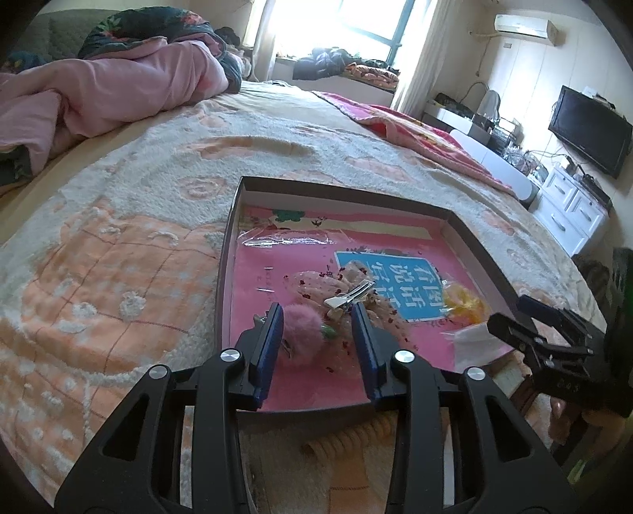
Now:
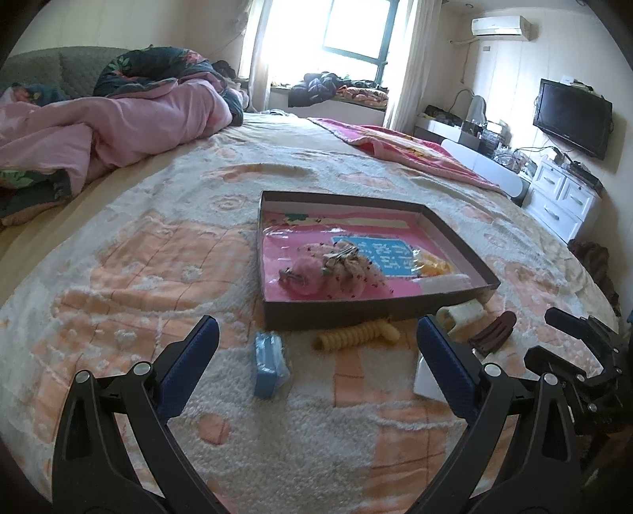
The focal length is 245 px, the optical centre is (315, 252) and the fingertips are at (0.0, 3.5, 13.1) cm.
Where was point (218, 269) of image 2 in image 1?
[166, 302]
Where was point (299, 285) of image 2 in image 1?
[285, 356]
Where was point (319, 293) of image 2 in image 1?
[315, 364]
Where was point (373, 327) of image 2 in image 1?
[391, 423]
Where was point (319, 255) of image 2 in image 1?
[317, 296]
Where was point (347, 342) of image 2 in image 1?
[351, 447]
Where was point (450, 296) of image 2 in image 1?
[491, 365]
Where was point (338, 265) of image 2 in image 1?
[346, 319]
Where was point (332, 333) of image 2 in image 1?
[328, 438]
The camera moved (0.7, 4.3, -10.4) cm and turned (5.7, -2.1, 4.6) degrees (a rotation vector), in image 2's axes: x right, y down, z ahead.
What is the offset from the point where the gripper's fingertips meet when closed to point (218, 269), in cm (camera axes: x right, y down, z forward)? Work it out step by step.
Same point in image 1: (166, 302)
Lens distortion: too large to triangulate
Depth ≈ 26.0 cm
Right of the camera ≈ -11.0 cm
Down from the camera ≈ 1.9 cm
Offset = (right, down, depth) − fingertips = (-11.0, 1.9, 26.0) − (0.0, 3.5, 13.1) = (-11.0, -1.6, 12.9) cm
Between the fingers? no
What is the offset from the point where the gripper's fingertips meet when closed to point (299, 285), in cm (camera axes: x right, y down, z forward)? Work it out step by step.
Same point in image 1: (285, 356)
Lens distortion: small
Without the rotation = (285, 356) rotated by (-5.7, 2.1, -4.6) degrees = (303, 388)
Disparity in y = 388 − 285 = 103 px
Pixels from centre = 388 − 252 = 136 px
Depth = (focal length × move down − pixels from centre × move ahead) ÷ disparity = (245 × 4.3 − 136 × (-10.4)) ÷ 103 = (1053.5 − (-1414.4)) ÷ 103 = 2467.9 ÷ 103 = 24.0 cm
Right of the camera = (x − centre x) × depth ÷ focal length = (299 − 315) × 24.0 ÷ 245 = -1.6 cm
Down from the camera = (y − centre y) × depth ÷ focal length = (285 − 252) × 24.0 ÷ 245 = 3.2 cm
Offset = (right, down, depth) − fingertips = (-1.6, 3.2, 24.0) − (0.0, 3.5, 13.1) = (-1.6, -0.3, 10.9) cm
Between the fingers? no
